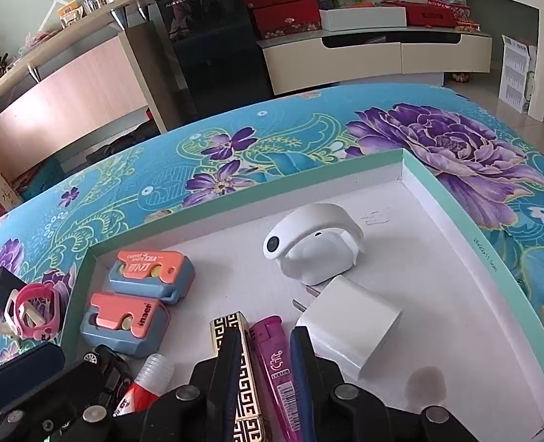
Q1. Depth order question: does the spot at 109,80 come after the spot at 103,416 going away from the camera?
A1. Yes.

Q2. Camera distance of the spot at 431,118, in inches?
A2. Roughly 12.2 inches.

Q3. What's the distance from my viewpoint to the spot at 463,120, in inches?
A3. Roughly 11.8 inches.

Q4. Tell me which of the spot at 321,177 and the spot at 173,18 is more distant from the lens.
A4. The spot at 173,18.

